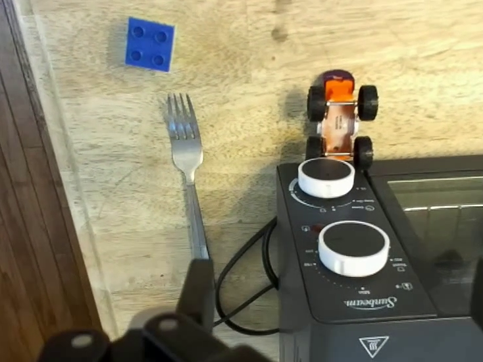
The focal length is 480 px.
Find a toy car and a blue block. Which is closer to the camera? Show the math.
Toy car: pixel (336, 110), depth ≈ 39.1 cm
Blue block: pixel (149, 35), depth ≈ 34.2 cm
Compare the depths: 34.2 < 39.1
Answer: blue block
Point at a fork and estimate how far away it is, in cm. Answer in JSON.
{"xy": [184, 131], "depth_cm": 41.4}
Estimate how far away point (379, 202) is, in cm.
36.6
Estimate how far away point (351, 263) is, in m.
0.281
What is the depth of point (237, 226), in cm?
46.3
